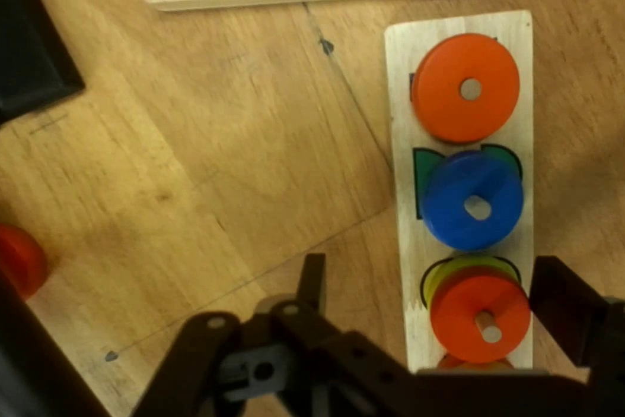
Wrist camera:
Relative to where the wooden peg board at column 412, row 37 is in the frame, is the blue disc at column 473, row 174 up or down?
down

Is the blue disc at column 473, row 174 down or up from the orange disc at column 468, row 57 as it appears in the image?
down

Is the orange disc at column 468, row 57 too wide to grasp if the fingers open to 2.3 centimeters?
yes

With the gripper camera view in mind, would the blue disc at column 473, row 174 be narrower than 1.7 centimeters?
no

